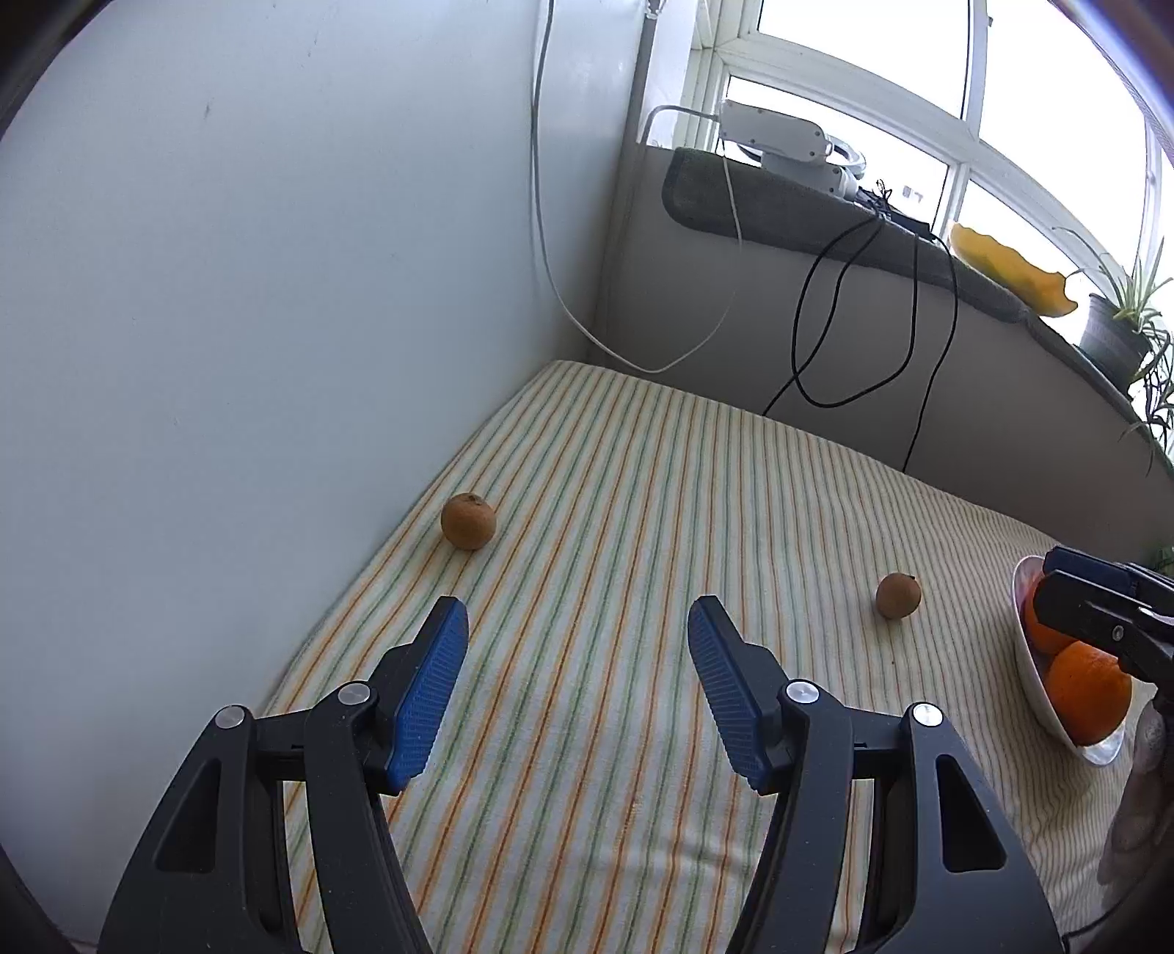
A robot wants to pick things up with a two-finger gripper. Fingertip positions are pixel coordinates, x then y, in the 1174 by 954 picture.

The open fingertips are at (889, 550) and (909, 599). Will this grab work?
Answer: No

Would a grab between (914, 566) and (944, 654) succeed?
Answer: No

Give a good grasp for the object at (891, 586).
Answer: [[880, 567], [897, 644]]

